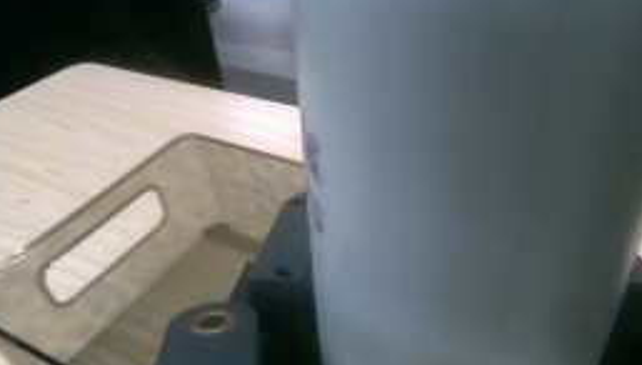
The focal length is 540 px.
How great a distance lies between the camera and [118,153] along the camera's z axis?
49.6cm

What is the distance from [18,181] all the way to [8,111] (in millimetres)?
143

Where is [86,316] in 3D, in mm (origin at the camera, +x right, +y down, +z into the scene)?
(-132, 76, 323)

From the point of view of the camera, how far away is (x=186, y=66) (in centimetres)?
155.5

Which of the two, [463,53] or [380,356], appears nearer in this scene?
[463,53]

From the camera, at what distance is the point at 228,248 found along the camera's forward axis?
1.229 ft

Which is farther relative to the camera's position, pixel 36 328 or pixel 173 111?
pixel 173 111

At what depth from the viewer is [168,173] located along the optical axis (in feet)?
1.139

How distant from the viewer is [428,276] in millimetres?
53

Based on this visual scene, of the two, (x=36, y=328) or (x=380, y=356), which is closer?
(x=380, y=356)

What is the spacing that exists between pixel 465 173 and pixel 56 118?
585mm

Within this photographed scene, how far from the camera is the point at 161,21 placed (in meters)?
1.477

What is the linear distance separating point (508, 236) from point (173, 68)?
1604mm

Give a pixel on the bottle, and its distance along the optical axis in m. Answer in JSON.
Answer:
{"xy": [500, 143], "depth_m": 0.043}

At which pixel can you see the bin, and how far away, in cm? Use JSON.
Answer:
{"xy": [136, 256], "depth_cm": 34.3}

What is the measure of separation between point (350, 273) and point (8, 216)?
1.493 feet

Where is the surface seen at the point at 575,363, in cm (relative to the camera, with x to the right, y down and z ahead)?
(3.0, 2.1, 6.0)

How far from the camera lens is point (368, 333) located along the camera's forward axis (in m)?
0.061

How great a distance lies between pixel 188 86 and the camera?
1.916 feet
